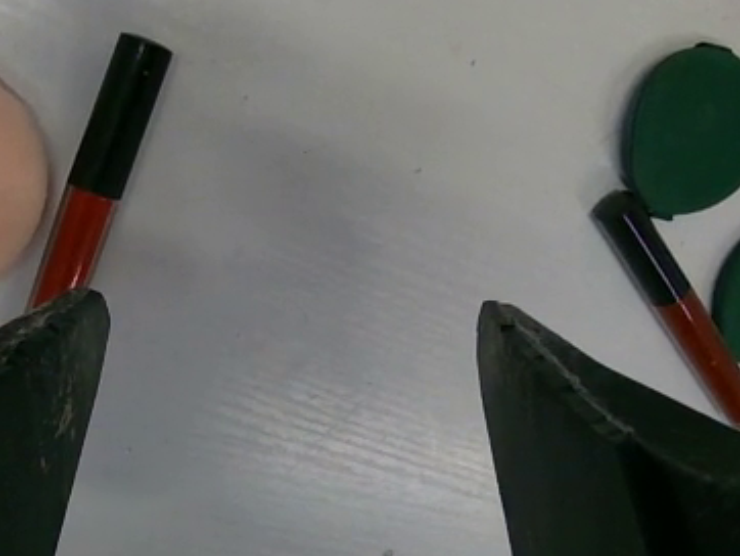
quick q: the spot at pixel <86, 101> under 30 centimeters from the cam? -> yes
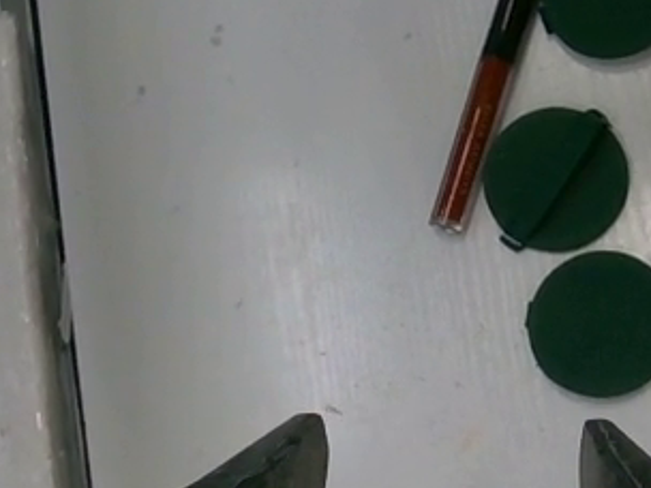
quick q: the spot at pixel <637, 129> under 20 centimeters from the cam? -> no
